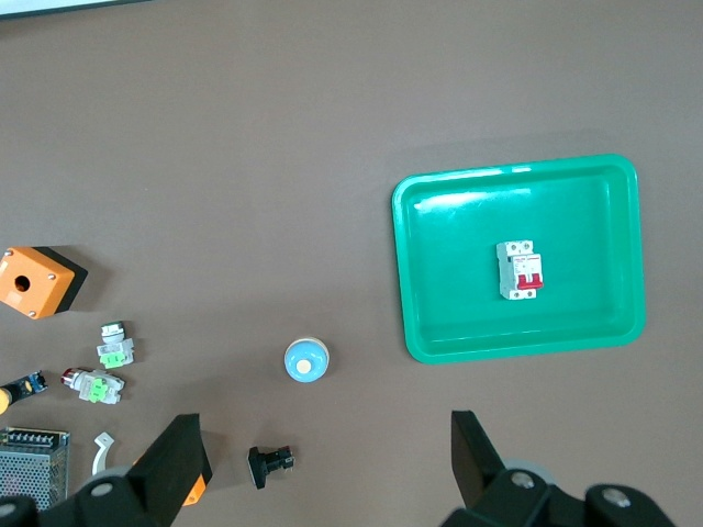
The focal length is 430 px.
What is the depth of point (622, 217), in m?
0.586
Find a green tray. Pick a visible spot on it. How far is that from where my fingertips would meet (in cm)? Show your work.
Where the fingertips would meet: pixel (326, 419), depth ≈ 16.4 cm
Green tray: pixel (575, 205), depth ≈ 60.0 cm
Forward = object depth − fingertip depth = 60.0 − 16.4 = 43.6 cm
Right of the fingertips ≈ 32.4 cm
Down from the fingertips ≈ -14.4 cm
Distance = √(forward² + right² + down²) = √(43.6² + 32.4² + (-14.4)²) = 56.2 cm
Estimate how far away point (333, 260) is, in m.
0.616
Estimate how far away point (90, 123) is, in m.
0.609
